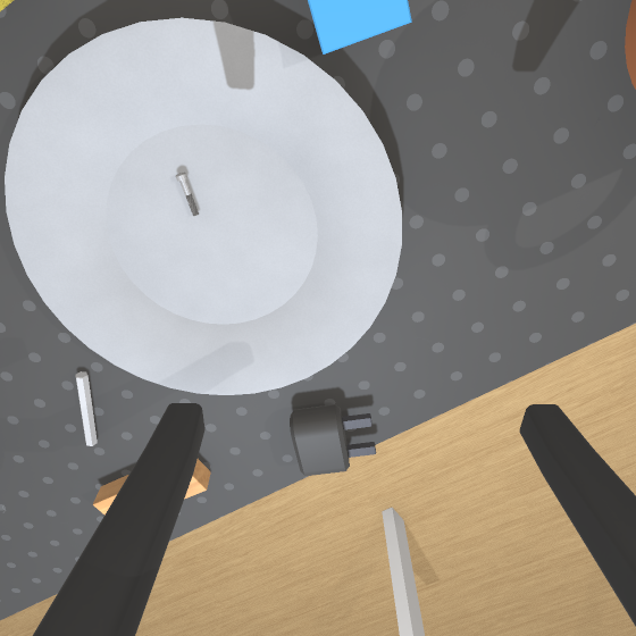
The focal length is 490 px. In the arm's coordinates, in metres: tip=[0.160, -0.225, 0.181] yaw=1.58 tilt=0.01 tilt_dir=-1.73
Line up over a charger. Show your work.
Charger: at (326, 438)
Where the gripper would land: (343, 260)
Offset right in the picture ~ -0.006 m
Offset up in the picture ~ -0.101 m
Picture right, in the arm's axes = (cos(yaw), sin(yaw)) = (cos(1.58), sin(1.58)) = (-0.009, 1.000)
Picture up, in the arm's axes = (-sin(yaw), cos(yaw)) = (-1.000, -0.009)
Move = offset right * picture right + offset up * picture up = -0.006 * (-0.009, 1.000) + (-0.101) * (-1.000, -0.009) = (0.101, -0.005) m
Goal = tip + move = (0.160, -0.225) + (0.101, -0.005) = (0.261, -0.230) m
Length of the move = sqrt(0.101**2 + (-0.005)**2) = 0.101 m
Lined up to begin with (within 0.02 m)? 0.101 >= 0.02, so no
